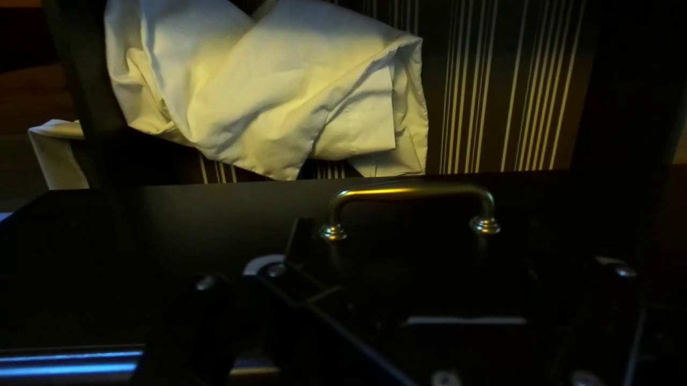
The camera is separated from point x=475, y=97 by 0.51 m.
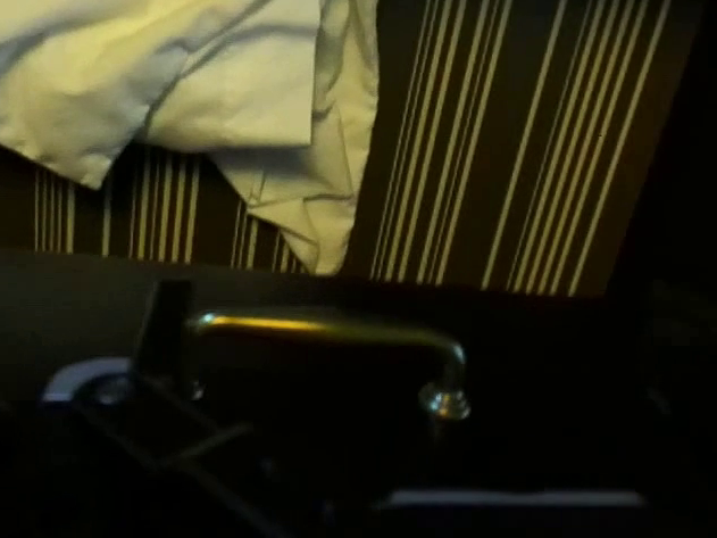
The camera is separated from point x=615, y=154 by 0.61 m.
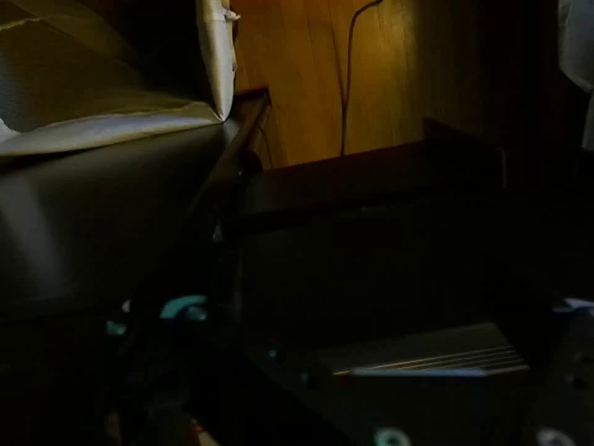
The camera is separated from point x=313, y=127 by 1.30 m.
